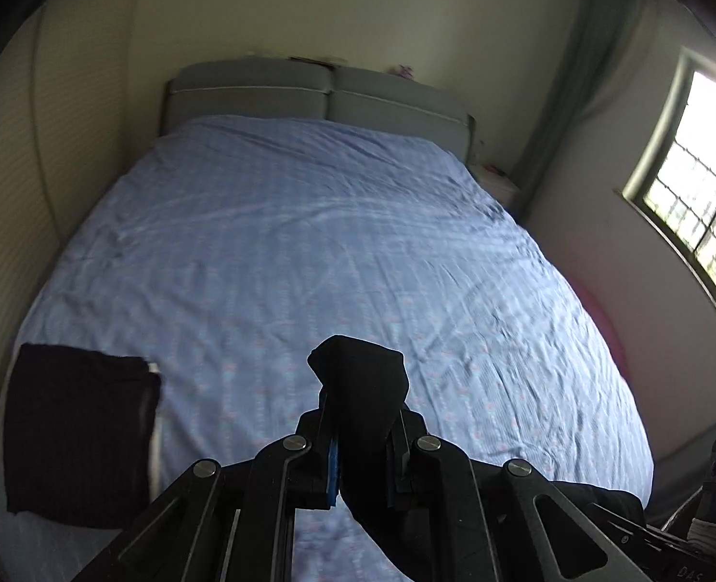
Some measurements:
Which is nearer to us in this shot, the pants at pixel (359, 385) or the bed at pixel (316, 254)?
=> pants
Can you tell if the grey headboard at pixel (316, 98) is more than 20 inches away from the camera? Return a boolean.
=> true
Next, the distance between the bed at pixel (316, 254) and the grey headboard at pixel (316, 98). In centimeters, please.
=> 116.8
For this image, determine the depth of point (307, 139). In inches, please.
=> 44.9
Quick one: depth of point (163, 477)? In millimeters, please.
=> 285
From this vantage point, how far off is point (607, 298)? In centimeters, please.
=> 131.8
